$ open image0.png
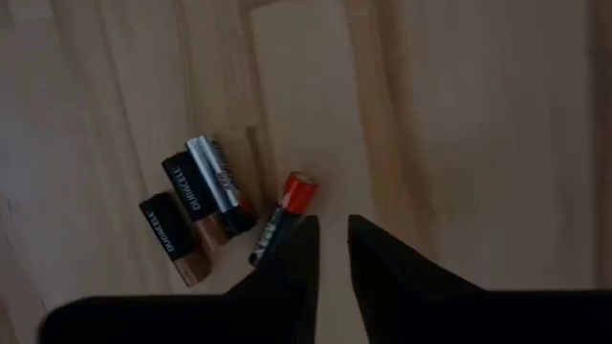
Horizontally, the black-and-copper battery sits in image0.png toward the left.
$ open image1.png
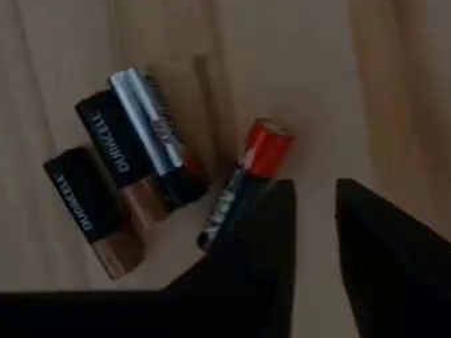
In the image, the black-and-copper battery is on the left.
